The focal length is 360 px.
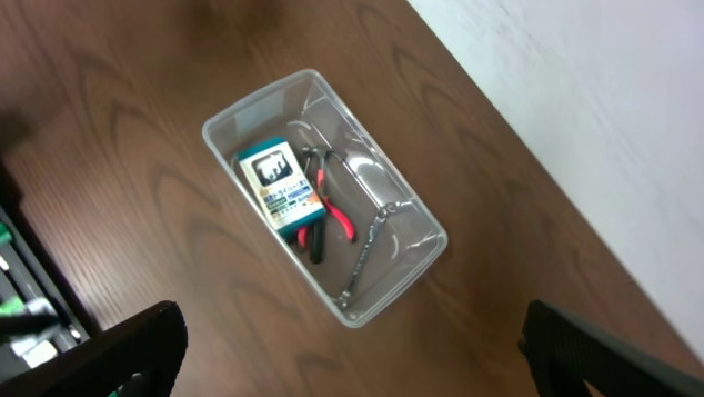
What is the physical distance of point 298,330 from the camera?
19.59 inches

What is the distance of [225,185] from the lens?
52.7 centimetres

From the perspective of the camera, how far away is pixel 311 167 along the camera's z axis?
0.568 metres

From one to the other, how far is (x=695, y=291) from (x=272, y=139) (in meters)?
0.733

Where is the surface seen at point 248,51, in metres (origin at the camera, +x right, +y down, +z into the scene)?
(-0.175, -0.247, 0.601)

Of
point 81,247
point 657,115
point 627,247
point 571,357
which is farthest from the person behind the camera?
point 627,247

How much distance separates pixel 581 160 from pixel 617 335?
0.315 m

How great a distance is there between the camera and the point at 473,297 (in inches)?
22.96

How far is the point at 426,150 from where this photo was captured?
0.639m

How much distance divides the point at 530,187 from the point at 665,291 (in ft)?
0.965

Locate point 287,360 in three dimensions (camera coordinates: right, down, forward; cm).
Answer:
(-8.8, 21.8, 48.3)

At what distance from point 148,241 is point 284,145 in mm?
227

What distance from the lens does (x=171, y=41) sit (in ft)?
1.867

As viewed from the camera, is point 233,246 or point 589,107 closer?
point 233,246

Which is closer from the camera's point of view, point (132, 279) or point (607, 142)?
point (132, 279)

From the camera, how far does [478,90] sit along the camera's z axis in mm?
711

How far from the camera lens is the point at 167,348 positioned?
0.285 feet

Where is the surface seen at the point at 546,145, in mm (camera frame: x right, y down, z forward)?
(356, -98, 660)

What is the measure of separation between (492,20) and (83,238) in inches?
27.42

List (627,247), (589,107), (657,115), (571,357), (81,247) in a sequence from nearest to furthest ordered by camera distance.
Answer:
(571,357), (81,247), (657,115), (589,107), (627,247)

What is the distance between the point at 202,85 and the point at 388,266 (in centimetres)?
40.6

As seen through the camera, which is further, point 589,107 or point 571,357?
point 589,107

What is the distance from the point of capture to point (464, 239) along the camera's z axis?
60.9 centimetres
